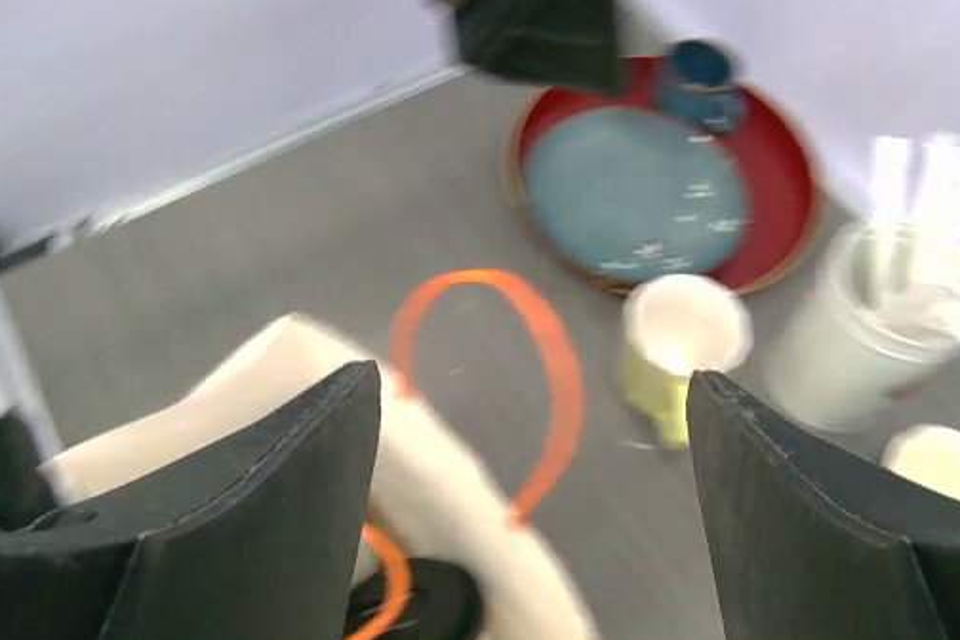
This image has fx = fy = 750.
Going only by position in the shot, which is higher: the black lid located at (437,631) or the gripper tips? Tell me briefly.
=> The gripper tips are higher in the shot.
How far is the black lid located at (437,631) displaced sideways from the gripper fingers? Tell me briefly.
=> Should be 5.3 cm to the left.
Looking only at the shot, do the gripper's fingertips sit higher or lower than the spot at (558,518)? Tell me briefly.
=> The gripper's fingertips are higher in the shot.
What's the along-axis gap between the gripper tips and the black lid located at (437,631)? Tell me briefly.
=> Still 3.3 cm.
